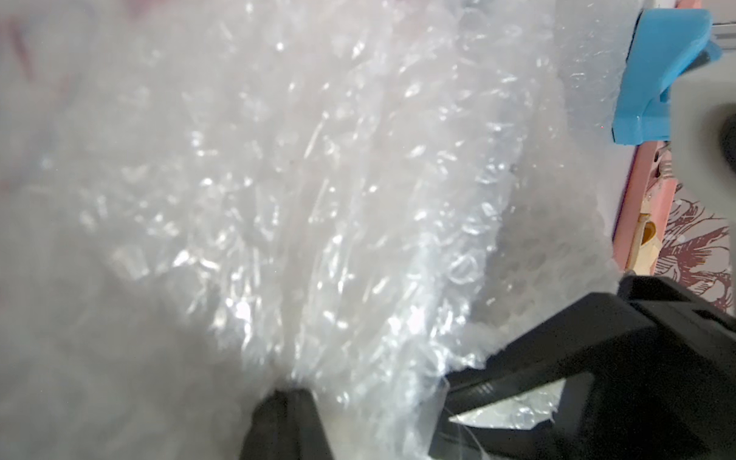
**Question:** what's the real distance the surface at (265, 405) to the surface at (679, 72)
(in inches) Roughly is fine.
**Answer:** Straight line: 16 in.

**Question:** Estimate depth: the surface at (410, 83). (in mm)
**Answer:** I'd say 89 mm.

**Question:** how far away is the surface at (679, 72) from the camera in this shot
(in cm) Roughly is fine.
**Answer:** Around 36 cm.

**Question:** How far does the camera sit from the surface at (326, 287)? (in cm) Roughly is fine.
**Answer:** I'd estimate 9 cm.

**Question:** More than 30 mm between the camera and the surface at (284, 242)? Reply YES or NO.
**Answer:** YES

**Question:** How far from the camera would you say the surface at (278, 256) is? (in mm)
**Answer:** Maybe 78 mm.

